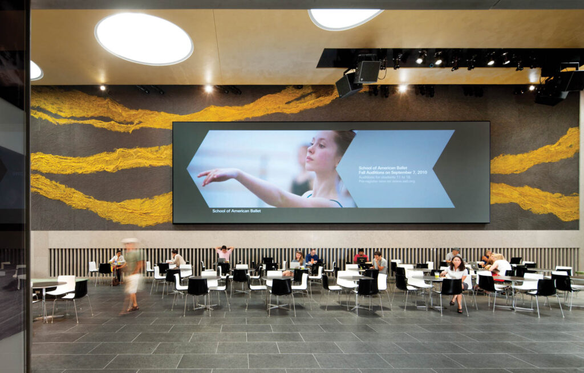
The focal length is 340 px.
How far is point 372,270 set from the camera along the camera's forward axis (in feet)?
28.0

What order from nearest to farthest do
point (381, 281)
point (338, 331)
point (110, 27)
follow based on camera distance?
point (338, 331) → point (381, 281) → point (110, 27)

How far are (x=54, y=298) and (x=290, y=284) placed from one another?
14.6ft

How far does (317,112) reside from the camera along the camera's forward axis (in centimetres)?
1199

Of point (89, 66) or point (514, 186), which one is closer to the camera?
point (89, 66)

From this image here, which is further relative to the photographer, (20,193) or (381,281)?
(381,281)

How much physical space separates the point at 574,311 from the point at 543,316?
1108mm

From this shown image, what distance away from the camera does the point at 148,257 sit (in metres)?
11.6

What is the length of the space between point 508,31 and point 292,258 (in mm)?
8707

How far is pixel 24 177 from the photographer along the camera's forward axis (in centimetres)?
201

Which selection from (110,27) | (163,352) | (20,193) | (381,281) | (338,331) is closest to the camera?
(20,193)

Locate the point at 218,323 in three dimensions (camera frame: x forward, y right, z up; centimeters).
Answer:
(628, -133, -250)

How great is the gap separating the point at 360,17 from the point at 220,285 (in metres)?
8.19

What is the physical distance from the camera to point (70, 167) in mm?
11703

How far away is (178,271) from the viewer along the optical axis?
27.4ft

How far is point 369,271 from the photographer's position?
8664mm

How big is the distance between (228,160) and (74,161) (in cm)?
519

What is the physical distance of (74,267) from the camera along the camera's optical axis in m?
11.6

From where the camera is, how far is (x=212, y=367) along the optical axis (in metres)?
4.39

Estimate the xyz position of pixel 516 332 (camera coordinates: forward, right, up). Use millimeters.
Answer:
(5945, 3878, -2517)

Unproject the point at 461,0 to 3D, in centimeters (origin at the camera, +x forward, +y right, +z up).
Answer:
(210, 103, 113)

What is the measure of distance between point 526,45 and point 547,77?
10.7ft

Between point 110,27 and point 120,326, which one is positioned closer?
point 120,326
